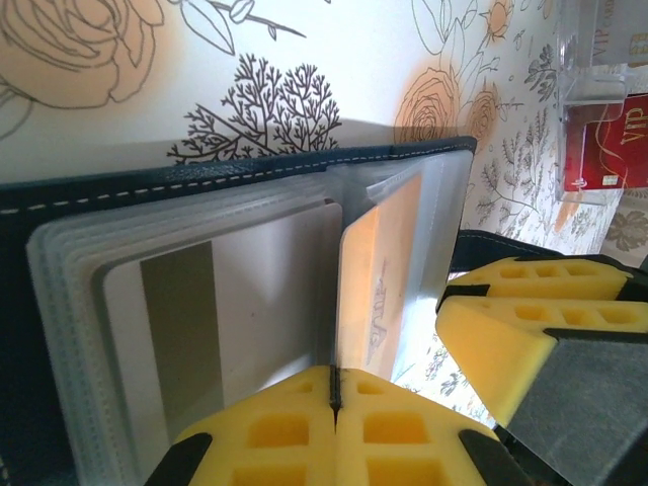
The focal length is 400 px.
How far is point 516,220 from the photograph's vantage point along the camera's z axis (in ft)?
0.796

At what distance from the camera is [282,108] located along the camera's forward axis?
3.44 inches

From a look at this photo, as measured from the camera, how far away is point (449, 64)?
0.426 ft

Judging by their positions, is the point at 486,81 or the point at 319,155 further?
the point at 486,81

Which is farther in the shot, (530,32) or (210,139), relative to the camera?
(530,32)

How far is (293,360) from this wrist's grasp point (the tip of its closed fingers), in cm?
1.3

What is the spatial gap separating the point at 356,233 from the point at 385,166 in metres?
0.028

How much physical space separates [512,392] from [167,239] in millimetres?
107

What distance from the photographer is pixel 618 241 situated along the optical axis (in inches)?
25.44

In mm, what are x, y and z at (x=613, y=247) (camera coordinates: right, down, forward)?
(477, 6, 652)

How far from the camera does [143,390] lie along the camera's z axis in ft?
0.227

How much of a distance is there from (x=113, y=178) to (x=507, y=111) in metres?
0.169

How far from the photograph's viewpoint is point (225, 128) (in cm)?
7.9

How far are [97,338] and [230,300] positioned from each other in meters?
0.024

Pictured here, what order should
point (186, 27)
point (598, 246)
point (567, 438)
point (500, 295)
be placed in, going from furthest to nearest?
point (598, 246) → point (500, 295) → point (567, 438) → point (186, 27)

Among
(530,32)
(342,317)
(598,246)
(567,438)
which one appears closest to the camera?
(342,317)

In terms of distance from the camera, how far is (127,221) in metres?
0.063

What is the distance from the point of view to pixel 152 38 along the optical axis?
6.4 cm

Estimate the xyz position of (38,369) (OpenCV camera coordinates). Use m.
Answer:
(-0.045, 0.019, 0.060)

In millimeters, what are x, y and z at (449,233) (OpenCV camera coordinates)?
(46, -4, 150)

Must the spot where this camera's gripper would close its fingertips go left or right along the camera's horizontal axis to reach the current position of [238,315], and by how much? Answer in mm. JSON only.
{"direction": "left", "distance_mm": 20}

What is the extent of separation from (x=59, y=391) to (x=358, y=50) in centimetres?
9.5

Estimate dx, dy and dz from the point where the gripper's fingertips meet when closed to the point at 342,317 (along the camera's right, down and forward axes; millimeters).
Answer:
(2, -17, 1)

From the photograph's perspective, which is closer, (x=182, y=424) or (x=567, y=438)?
(x=182, y=424)

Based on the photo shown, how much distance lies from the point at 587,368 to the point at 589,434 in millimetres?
23

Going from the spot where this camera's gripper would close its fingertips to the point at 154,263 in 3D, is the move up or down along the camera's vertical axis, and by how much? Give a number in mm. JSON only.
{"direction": "up", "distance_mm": 31}

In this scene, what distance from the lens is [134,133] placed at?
67 mm
